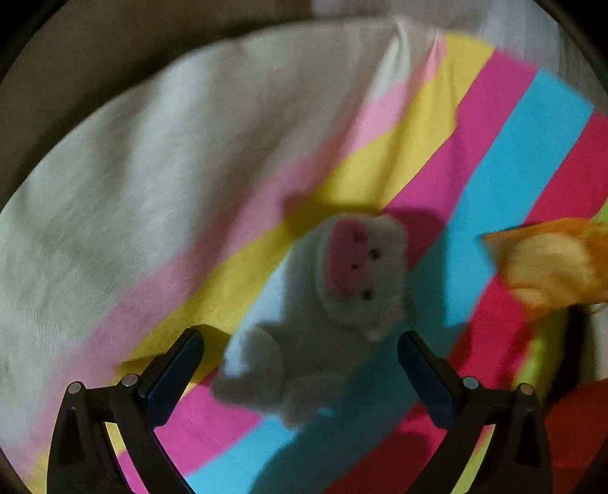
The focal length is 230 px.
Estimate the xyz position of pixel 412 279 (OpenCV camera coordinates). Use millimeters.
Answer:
(76, 13, 145)

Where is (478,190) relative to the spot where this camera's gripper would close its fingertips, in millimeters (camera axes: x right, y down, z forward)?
(156, -96, 23)

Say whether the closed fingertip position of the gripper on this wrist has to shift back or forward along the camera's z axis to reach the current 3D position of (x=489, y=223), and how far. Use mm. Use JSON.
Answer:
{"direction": "forward", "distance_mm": 25}

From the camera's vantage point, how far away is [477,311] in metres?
0.142

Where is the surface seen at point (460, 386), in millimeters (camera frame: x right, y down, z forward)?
(60, 47, 63)

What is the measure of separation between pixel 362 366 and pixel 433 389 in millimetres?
59

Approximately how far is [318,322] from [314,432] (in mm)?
78

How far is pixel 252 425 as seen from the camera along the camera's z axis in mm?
120

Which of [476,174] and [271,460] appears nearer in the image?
[271,460]

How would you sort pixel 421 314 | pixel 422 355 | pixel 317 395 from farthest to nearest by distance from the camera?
pixel 421 314, pixel 317 395, pixel 422 355

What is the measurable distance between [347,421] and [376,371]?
0.126 ft

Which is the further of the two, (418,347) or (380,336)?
(380,336)

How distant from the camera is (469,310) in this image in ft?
0.468

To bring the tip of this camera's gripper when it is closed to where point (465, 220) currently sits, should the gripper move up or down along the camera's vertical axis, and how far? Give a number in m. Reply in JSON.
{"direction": "up", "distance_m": 0.068}

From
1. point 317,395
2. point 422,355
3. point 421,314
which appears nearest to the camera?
point 422,355

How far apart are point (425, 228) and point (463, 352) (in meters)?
0.097

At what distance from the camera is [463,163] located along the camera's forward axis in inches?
5.83

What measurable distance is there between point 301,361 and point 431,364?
0.063m

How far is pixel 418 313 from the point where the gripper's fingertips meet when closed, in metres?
0.081

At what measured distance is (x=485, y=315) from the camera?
0.139 metres

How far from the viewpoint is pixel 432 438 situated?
0.115m

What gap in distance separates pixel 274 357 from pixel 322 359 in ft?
0.086

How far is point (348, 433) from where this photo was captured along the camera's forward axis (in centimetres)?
12.0

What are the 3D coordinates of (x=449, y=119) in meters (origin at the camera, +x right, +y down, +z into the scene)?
(0.122, -0.115, 0.135)

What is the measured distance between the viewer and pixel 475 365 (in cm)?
12.6

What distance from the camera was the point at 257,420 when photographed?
0.397 ft
